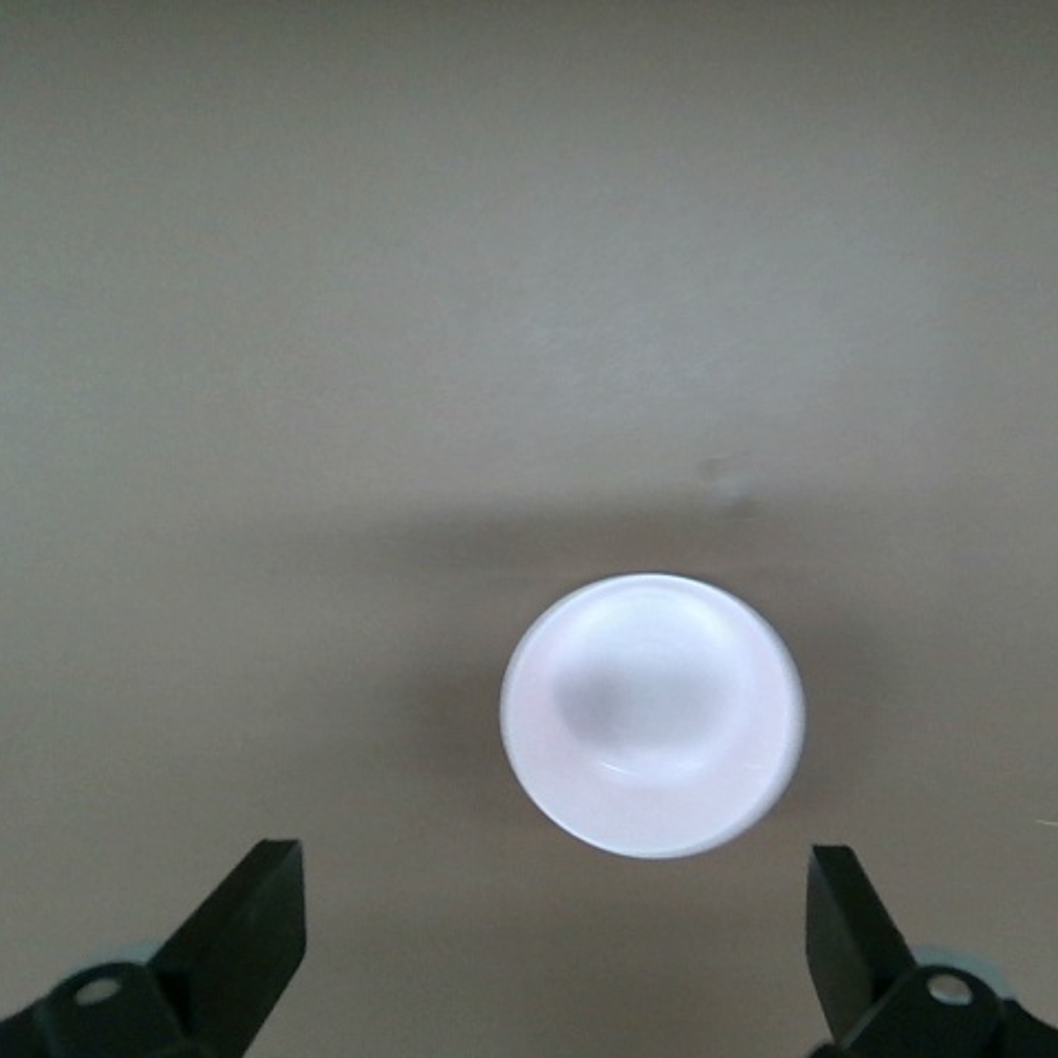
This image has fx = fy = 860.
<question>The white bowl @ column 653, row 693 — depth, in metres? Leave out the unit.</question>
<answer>0.392</answer>
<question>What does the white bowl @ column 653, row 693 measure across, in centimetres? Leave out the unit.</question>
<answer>13.0</answer>
